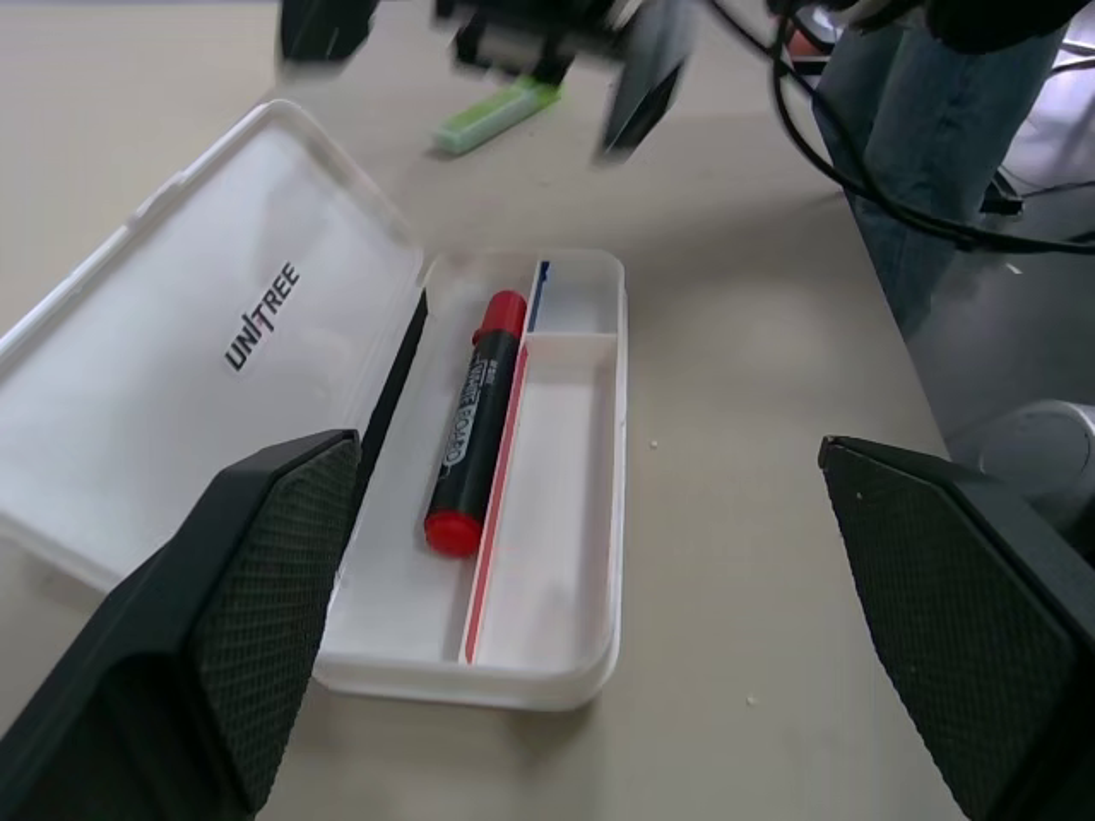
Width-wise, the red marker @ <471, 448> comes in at 0.6 inches.
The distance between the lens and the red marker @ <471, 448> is 8.2 inches.
